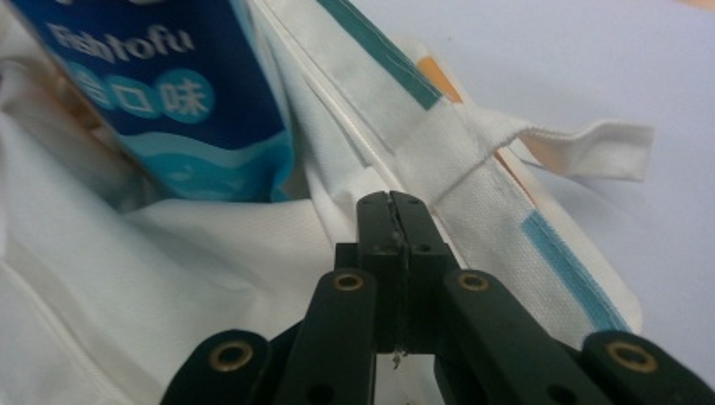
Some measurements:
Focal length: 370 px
Seen from the camera, point (508, 302) lies at a depth of 3 inches.
Between point (707, 140) and point (349, 127), the one that comes first in depth is point (349, 127).
The distance from the camera to point (230, 201) comes out to 6 inches.
Of the pair point (169, 318) and point (535, 95), the one farther out is point (535, 95).
